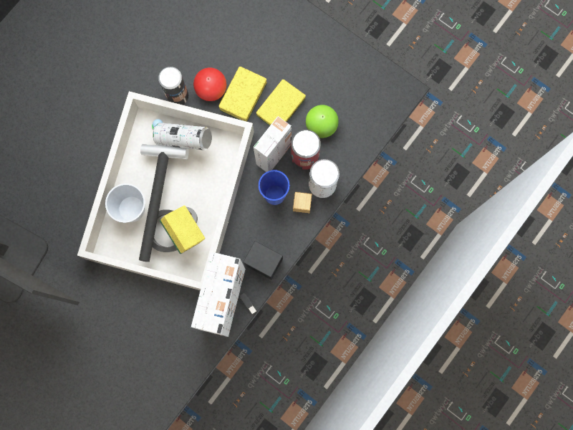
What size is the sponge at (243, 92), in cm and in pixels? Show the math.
True span: about 11.8 cm
Edges: (232, 115), (253, 73)
Span in the image = sqrt((253 - 232)^2 + (115 - 73)^2) = 47 px
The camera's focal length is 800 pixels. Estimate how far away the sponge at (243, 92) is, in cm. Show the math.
Depth = focal length * true span / span in the image = 800 * 11.8 / 47 = 200.9 cm
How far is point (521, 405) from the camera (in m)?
2.750
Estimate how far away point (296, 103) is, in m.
1.928
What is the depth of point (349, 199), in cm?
287.8
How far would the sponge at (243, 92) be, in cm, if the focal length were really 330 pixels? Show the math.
Depth = focal length * true span / span in the image = 330 * 11.8 / 47 = 82.9 cm
